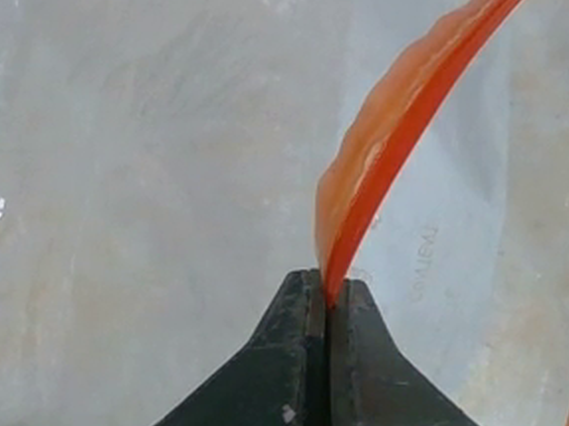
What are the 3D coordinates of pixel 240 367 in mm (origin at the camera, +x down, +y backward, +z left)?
(18, -103, 5)

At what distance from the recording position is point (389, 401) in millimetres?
90

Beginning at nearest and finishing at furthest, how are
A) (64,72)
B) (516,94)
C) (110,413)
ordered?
(110,413) < (64,72) < (516,94)

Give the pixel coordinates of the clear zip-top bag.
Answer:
[127, 131]

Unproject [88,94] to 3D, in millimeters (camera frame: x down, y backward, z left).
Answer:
(-49, -353, 80)

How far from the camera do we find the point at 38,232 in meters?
0.337

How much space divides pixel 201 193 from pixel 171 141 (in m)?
0.025

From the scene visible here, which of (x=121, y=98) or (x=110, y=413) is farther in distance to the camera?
(x=121, y=98)

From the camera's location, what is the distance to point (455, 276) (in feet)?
1.172

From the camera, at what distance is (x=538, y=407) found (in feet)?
1.146

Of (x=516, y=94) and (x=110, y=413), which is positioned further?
(x=516, y=94)

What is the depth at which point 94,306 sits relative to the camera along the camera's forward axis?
1.095 feet

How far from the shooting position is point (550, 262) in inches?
14.34

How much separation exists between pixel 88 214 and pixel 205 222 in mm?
46

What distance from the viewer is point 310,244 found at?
1.152ft

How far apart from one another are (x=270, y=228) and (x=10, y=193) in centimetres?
10.3

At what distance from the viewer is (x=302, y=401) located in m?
0.092

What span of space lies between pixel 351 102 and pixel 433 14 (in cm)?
5.9
